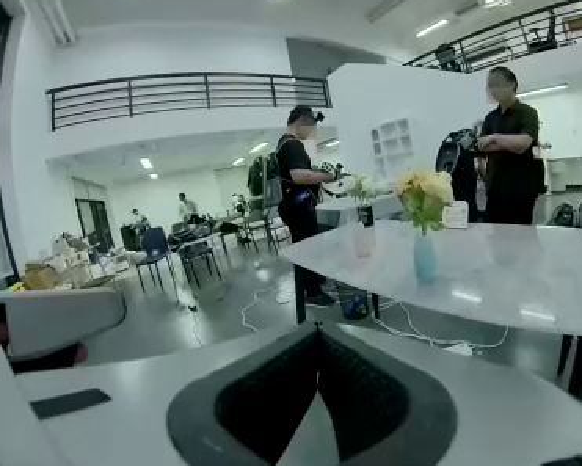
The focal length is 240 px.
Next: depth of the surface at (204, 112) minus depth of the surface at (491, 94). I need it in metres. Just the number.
3.20

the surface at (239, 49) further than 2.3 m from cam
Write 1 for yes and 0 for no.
1

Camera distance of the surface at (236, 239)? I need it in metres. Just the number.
5.01

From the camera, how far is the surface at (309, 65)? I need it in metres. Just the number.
5.07

